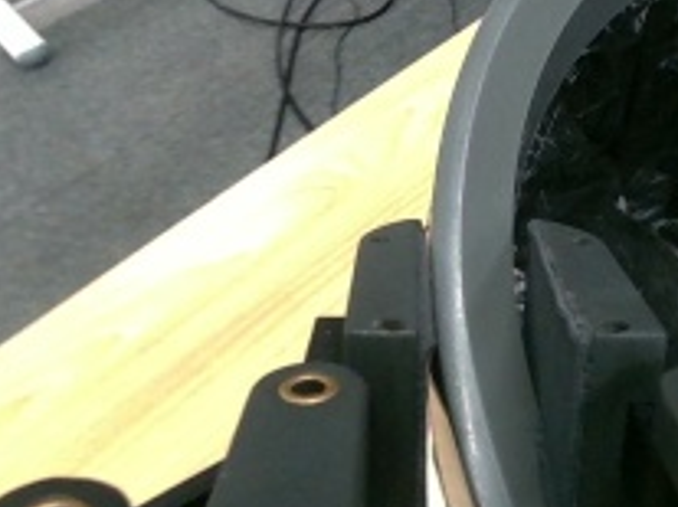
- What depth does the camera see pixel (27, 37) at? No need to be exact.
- approximately 151cm
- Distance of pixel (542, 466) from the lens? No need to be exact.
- approximately 9cm
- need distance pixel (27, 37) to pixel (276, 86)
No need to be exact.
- approximately 51cm
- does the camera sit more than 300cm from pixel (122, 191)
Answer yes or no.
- no
